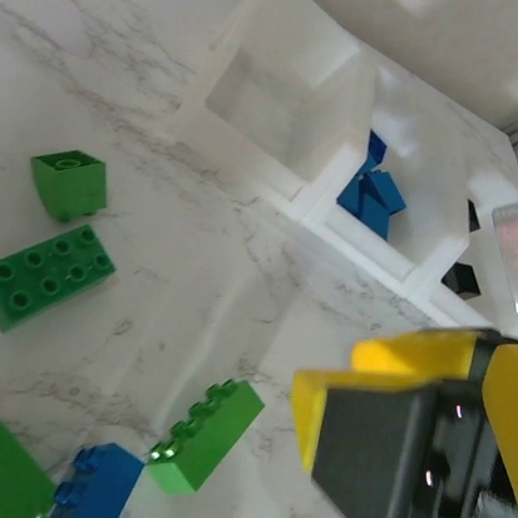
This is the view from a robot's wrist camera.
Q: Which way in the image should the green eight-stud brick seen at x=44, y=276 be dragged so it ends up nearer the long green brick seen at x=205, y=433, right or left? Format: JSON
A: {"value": "right"}
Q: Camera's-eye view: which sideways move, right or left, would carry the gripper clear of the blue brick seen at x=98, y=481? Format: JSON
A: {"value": "right"}
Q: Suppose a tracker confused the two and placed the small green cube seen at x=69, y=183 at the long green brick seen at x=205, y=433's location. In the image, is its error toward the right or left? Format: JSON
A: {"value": "right"}
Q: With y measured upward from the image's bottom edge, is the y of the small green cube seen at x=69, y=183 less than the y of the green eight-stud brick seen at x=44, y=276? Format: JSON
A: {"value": "no"}
